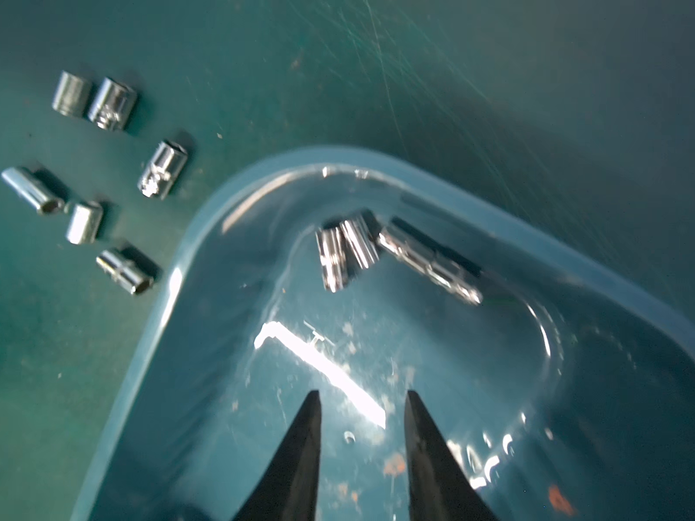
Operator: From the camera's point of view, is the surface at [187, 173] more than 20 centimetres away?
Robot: No.
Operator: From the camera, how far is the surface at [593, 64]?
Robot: 11.9 centimetres.
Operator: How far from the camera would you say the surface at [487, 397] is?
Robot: 14.0 centimetres.
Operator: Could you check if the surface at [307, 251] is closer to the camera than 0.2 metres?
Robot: Yes.
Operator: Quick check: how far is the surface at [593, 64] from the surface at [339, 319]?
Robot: 15.3 centimetres.
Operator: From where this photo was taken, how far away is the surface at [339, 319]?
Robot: 14.6 centimetres.
